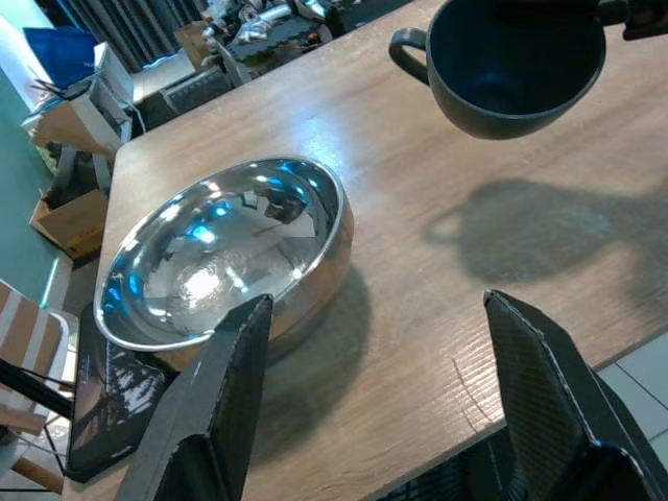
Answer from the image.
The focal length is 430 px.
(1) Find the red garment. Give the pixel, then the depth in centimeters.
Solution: no red garment visible
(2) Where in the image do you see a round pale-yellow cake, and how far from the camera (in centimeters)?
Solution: not in view
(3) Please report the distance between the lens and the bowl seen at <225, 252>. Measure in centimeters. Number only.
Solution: 32.2
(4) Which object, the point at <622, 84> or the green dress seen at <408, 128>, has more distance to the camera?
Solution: green dress not visible
